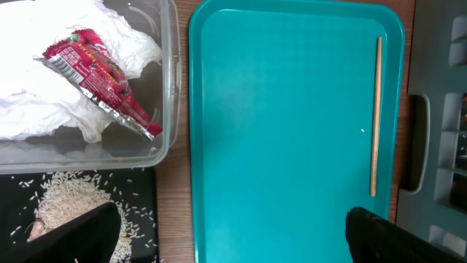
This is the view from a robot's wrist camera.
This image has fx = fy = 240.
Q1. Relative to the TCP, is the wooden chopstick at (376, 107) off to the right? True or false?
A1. True

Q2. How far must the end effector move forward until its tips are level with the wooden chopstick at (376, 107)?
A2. Roughly 26.1 cm

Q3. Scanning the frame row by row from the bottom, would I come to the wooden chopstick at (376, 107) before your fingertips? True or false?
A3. False

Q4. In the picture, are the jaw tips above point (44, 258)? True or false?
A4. True

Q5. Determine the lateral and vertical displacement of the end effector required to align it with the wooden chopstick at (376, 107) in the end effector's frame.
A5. Right 21.2 cm and down 4.9 cm

